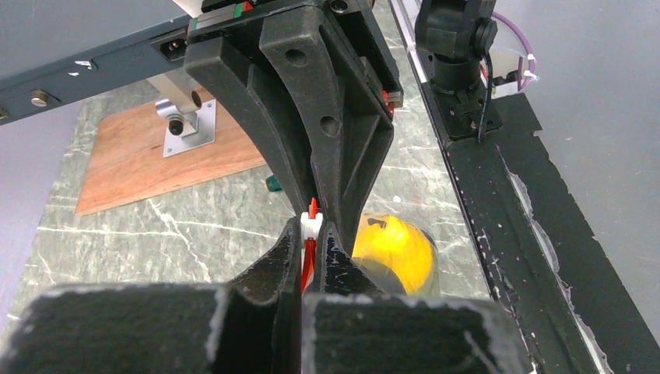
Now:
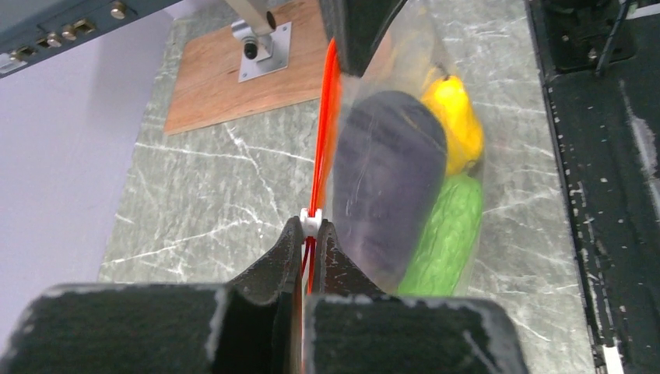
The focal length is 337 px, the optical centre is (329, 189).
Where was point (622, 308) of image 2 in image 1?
[532, 334]
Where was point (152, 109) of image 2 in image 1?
[61, 188]
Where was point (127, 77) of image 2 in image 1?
[29, 156]
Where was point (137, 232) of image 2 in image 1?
hidden
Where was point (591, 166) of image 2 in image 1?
[488, 214]
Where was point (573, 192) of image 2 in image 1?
[479, 238]
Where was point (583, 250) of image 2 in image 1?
[495, 288]
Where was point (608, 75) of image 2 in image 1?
[486, 141]
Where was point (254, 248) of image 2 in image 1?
hidden
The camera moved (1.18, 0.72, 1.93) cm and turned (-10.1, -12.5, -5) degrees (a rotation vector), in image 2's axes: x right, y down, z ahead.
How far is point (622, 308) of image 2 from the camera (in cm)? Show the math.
Same point in image 1: (532, 334)
Lens distortion: small
With the camera's turn undone = (532, 334) rotated by (10.1, 12.5, 5) degrees = (616, 307)
Disparity in x = 616 − 622 = -6 px, too small to triangulate
Depth ≈ 28.7 cm
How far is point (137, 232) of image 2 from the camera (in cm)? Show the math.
Same point in image 1: hidden, so can't triangulate
Depth ≈ 58.5 cm
